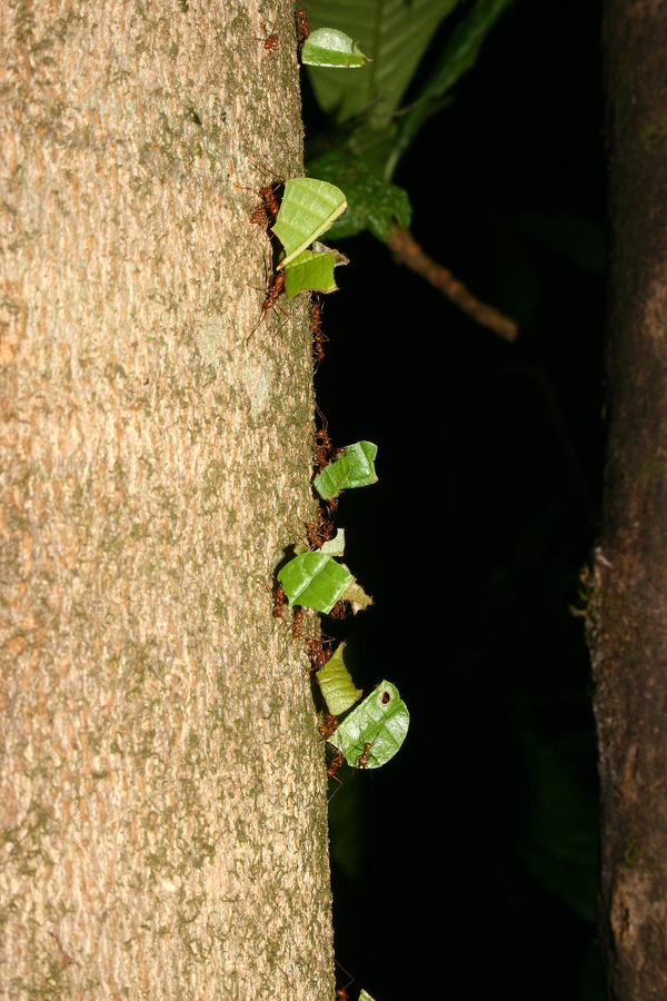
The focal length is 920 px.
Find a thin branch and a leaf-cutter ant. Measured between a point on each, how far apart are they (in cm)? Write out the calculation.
Thin branch: at (448, 284), depth ≈ 24.9 cm
Leaf-cutter ant: at (317, 329), depth ≈ 15.7 cm
Offset across the image ≈ 4.5 cm
Depth offset = 24.9 − 15.7 = 9.2 cm
Distance = √(offset across the image² + depth offset²) = √(4.5² + 9.2²) = 10.2 cm
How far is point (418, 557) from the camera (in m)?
0.31
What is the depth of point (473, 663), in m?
0.31
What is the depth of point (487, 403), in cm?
32.3
